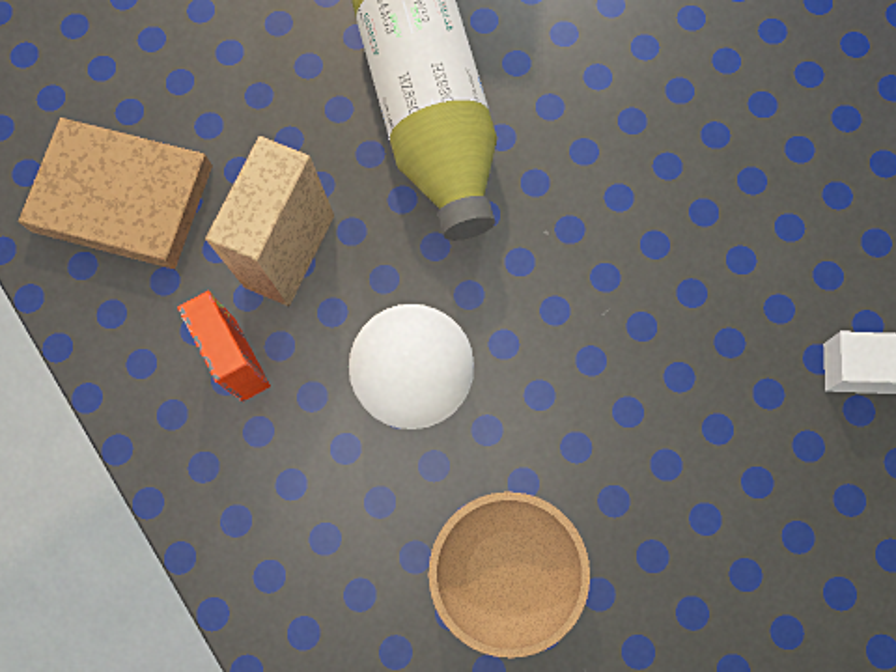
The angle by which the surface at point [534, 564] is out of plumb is 90 deg.
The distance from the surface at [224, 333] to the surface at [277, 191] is 3.1 inches.
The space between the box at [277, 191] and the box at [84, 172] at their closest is 1.7 inches.
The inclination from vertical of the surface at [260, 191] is 90 deg.
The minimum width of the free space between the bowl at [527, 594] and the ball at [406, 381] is 1.8 inches.
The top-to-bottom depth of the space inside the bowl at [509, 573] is 0.9 inches.
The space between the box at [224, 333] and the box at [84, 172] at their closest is 1.8 inches.
